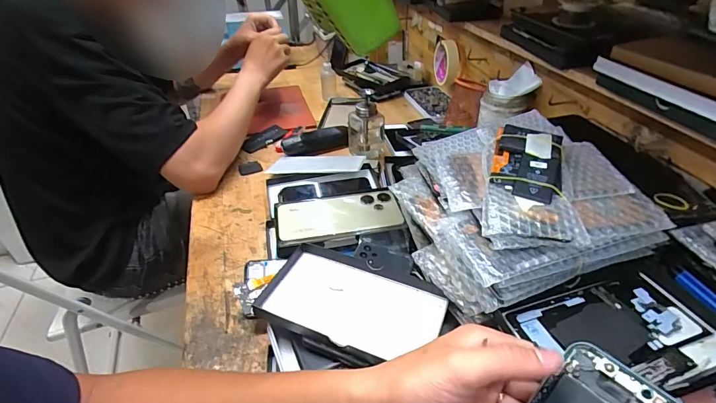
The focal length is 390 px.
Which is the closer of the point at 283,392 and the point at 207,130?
the point at 283,392

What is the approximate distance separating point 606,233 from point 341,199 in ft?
1.081

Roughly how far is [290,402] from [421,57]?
0.943 metres

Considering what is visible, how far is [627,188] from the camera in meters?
0.370

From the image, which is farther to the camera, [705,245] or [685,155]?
[685,155]

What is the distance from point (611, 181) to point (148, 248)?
2.417ft

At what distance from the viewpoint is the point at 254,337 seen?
42.0 cm

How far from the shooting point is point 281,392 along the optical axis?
0.909 ft

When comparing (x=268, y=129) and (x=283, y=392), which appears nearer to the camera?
(x=283, y=392)

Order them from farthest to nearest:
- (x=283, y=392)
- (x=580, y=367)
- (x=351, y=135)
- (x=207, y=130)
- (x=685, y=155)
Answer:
1. (x=351, y=135)
2. (x=207, y=130)
3. (x=685, y=155)
4. (x=283, y=392)
5. (x=580, y=367)

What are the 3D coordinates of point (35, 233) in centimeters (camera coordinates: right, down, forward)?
(-55.4, 5.5, 66.8)

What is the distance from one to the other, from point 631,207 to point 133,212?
29.67 inches

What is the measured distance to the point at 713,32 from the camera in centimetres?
41.4

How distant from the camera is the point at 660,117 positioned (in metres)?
0.389

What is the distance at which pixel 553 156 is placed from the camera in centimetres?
37.5

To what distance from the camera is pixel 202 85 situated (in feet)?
3.067

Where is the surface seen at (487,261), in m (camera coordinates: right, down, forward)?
(0.111, 0.052, 0.335)

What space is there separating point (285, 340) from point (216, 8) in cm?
93.8

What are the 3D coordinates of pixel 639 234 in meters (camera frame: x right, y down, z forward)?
(0.253, 0.030, 0.348)

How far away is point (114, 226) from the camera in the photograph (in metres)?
0.680

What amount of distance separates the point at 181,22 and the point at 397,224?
3.005ft

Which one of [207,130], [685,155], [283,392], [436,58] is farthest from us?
[436,58]

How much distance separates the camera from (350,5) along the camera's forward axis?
0.382 metres
